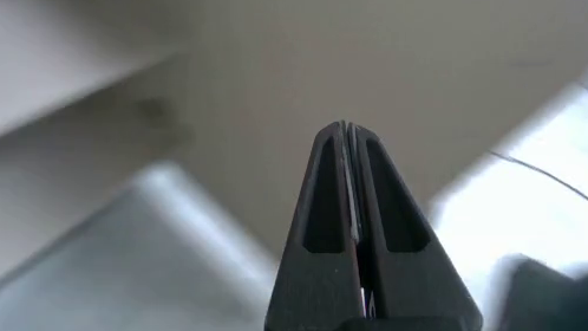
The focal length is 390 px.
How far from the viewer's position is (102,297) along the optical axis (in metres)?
0.68

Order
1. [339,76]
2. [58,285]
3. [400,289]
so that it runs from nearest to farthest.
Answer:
[400,289]
[339,76]
[58,285]

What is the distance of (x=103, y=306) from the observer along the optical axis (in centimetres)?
67.3

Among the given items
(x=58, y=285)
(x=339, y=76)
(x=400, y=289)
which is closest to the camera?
(x=400, y=289)

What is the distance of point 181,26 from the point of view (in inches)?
20.57

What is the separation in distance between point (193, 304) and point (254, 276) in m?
0.13

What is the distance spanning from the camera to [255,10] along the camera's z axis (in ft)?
1.47

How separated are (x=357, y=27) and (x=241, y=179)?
0.36 metres

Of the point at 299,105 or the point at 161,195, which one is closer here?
the point at 299,105

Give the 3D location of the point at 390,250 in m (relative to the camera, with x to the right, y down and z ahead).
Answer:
(0.020, 0.018, 0.079)

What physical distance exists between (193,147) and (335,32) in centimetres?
36.9

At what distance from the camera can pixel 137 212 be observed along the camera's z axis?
778mm

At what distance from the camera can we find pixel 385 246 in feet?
0.26

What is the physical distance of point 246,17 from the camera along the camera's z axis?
1.515 ft

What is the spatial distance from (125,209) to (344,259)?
2.541 feet

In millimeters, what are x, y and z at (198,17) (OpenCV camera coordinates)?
(-121, -191, 498)

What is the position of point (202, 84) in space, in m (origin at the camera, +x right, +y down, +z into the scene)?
(-0.134, -0.119, 0.573)

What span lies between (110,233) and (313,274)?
2.469ft

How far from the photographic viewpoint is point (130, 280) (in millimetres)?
710

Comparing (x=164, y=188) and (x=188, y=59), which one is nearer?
(x=188, y=59)

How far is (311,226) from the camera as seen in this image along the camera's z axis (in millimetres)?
85

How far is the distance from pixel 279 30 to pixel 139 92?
332mm
